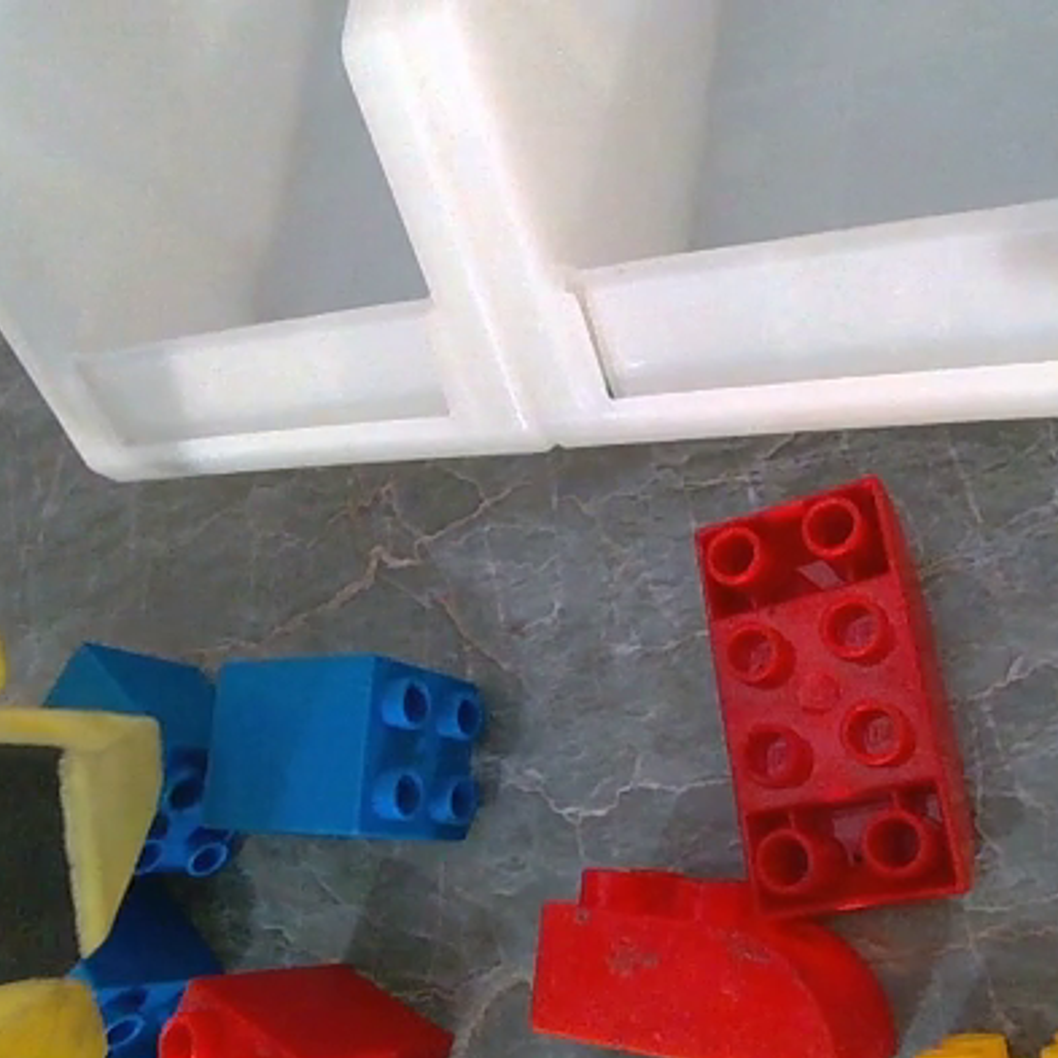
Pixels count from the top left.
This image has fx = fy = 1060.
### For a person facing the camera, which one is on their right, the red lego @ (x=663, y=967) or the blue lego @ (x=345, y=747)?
the blue lego

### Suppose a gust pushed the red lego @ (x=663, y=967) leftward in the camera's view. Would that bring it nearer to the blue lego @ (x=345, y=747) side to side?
yes

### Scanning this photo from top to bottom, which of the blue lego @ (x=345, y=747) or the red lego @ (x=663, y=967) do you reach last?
the red lego

